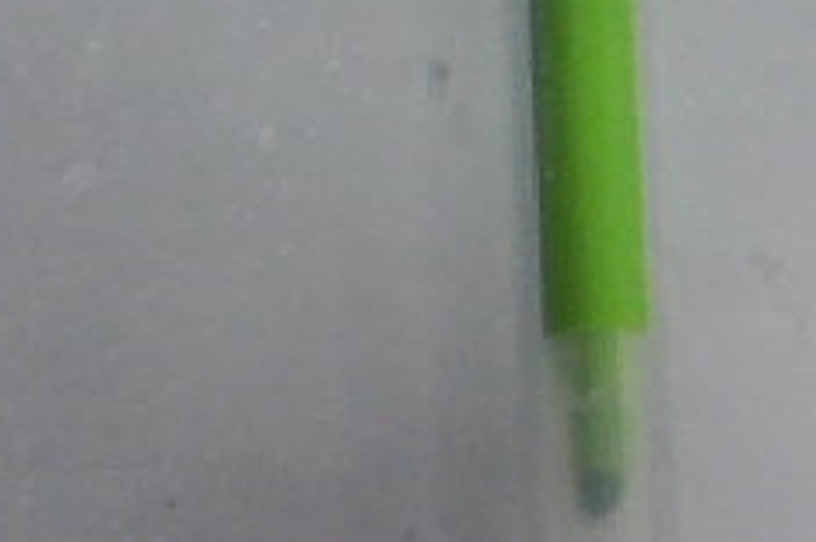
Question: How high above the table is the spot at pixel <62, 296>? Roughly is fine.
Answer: It's 0.00 m up.

